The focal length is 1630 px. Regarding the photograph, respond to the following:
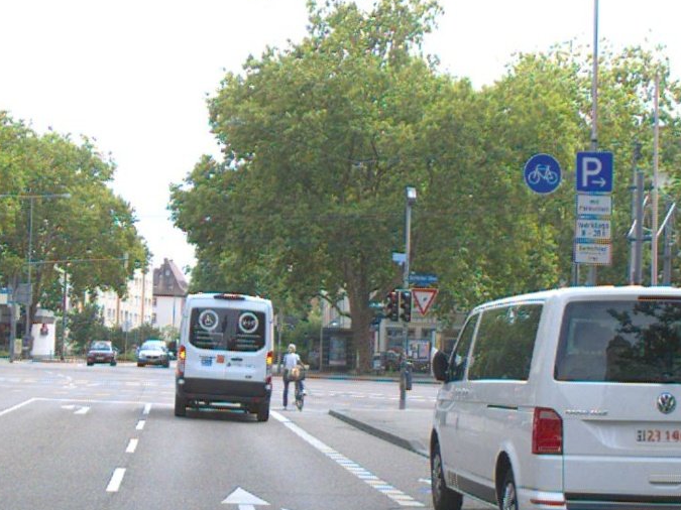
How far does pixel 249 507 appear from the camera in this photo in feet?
50.4

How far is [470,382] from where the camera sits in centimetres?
1429

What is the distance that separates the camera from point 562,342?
11.6m

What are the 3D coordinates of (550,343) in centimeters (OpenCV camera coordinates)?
(147, 60, 1166)

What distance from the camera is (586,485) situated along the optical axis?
37.5 feet

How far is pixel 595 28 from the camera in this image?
30640mm

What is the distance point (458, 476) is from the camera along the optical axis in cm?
1474

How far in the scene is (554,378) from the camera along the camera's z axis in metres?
11.5

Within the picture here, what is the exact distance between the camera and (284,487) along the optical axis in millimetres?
17961

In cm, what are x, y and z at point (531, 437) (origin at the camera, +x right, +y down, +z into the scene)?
(136, 125, 1173)

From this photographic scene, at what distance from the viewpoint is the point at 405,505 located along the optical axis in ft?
53.2
